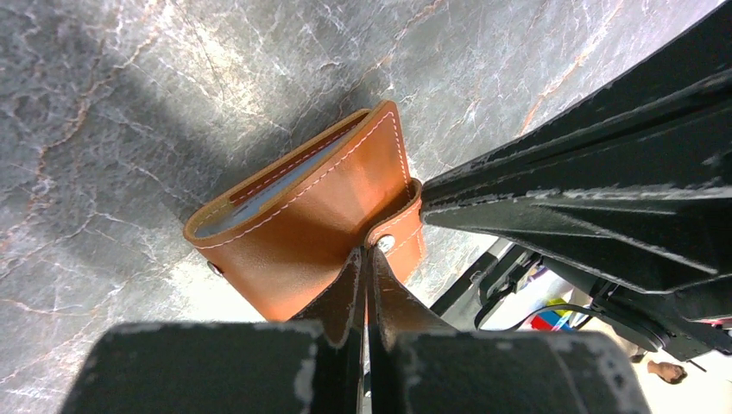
Please report the distance between the lens and the point at (x=695, y=231). Answer in m. Return JSON.
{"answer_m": 0.098}

What's the distance from my viewpoint to the point at (x=556, y=66) (m)? Return JSON.
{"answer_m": 0.213}

If you stretched a string from the point at (x=674, y=175) straight to the point at (x=394, y=300), how long would it be (m)? Return JSON.
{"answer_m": 0.064}

Of the two, the point at (x=394, y=300) and the point at (x=206, y=260), which one is farther back? Return JSON.
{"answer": "point at (x=206, y=260)"}

